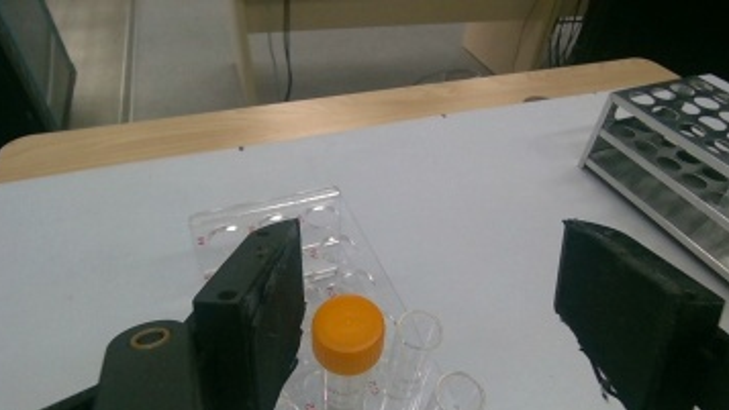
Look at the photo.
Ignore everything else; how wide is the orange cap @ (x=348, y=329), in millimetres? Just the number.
19
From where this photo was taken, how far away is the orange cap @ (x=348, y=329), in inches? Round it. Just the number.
5
